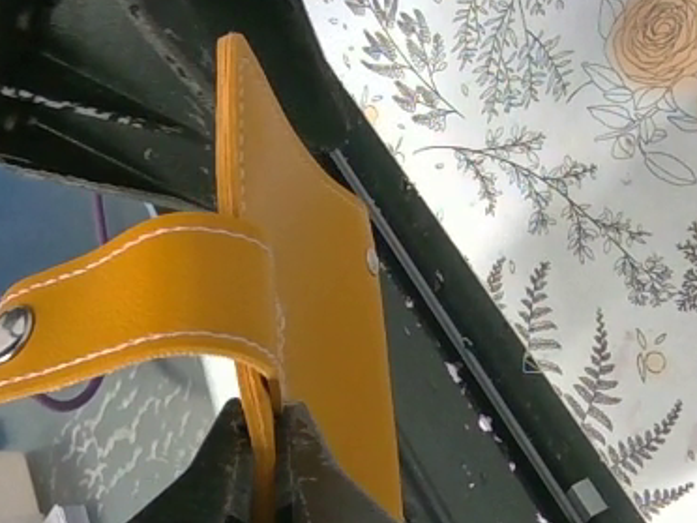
closer: the point at column 641, row 420 or the point at column 265, row 347 = point at column 265, row 347
distance from camera to the point at column 639, row 447 (centimeters) = 30
the point at column 109, row 287 z-depth (centimeters) = 11
depth to the point at column 285, row 107 (centimeters) = 22
